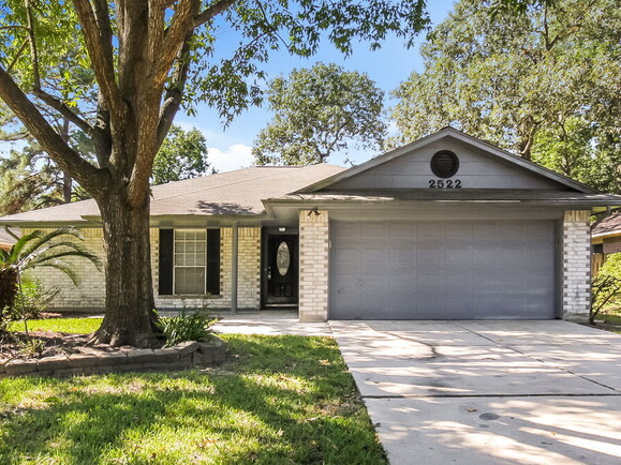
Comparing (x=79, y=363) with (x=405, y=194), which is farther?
(x=405, y=194)

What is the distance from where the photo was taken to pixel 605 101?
59.4ft

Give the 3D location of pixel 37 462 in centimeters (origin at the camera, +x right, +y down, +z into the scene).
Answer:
(-186, 157, 301)

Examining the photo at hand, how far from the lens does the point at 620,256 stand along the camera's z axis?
12750mm

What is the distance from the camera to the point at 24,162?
23932 mm

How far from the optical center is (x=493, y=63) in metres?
19.1

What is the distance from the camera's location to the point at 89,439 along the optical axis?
3330 millimetres

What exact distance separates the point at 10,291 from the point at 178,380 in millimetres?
3137

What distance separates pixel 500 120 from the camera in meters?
19.1

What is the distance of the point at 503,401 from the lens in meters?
4.26

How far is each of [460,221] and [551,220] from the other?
6.75ft

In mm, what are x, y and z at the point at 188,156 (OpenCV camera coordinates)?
(-9792, -6070, 35187)

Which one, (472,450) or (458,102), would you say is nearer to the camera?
(472,450)

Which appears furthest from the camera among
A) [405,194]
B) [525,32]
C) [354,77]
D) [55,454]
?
[354,77]

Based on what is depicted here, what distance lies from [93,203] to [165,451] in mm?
11387

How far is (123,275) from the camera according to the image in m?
5.99

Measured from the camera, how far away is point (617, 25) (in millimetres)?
18009

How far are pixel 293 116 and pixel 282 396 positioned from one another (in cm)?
2710

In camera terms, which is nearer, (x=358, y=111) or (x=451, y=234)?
(x=451, y=234)

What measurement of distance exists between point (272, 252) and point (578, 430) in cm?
978

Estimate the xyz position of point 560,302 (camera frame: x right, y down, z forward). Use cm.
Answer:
(558, 157, 960)

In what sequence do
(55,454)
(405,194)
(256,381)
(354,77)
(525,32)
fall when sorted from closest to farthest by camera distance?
(55,454)
(256,381)
(405,194)
(525,32)
(354,77)

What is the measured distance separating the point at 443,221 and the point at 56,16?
9.09 meters
